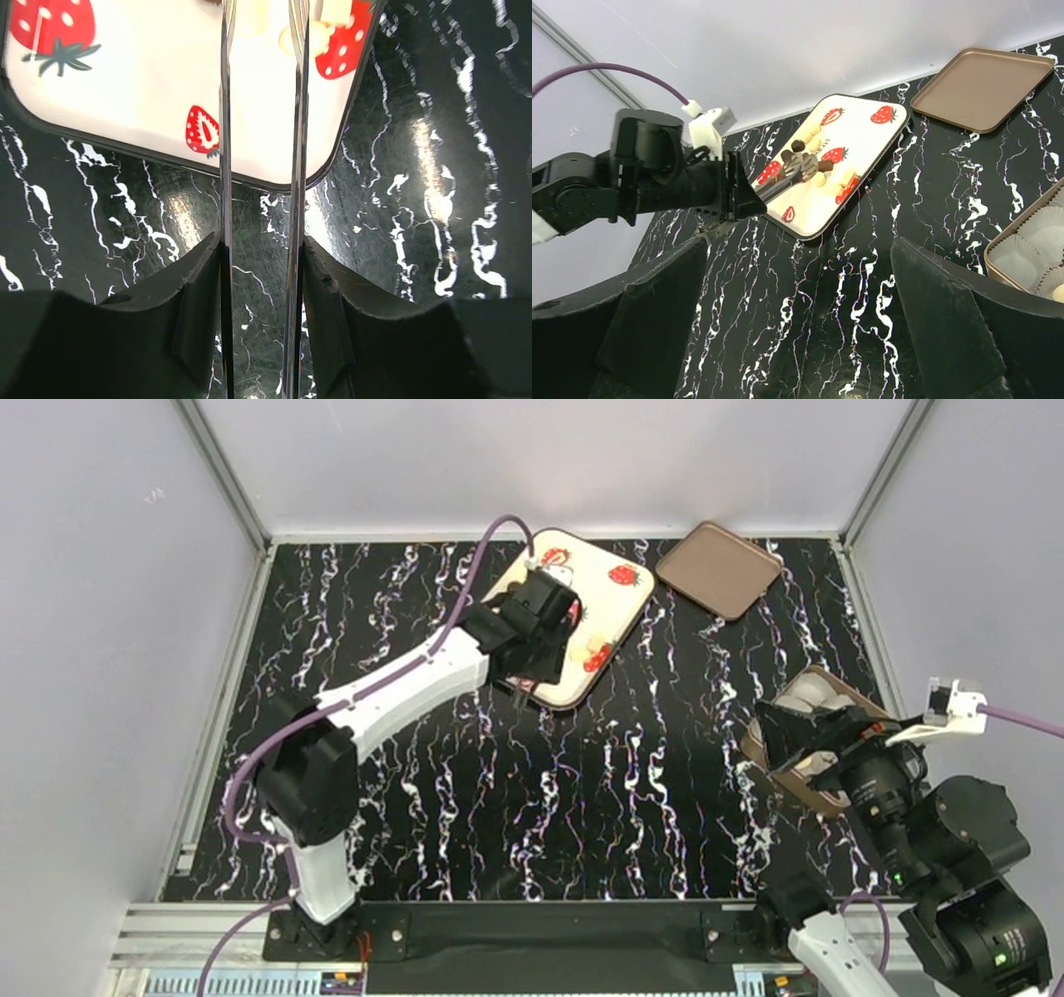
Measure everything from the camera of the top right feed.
Along the direction of approach, how far does the brown box seen at x=1024, y=225 lie ahead of the tips?
[A] 929 millimetres
[B] 167 millimetres
[C] 524 millimetres
[D] 295 millimetres
=> [B]
Would a move to the left bring the gripper in line with the brown box seen at x=1024, y=225?
[A] Yes
[B] No
=> [B]
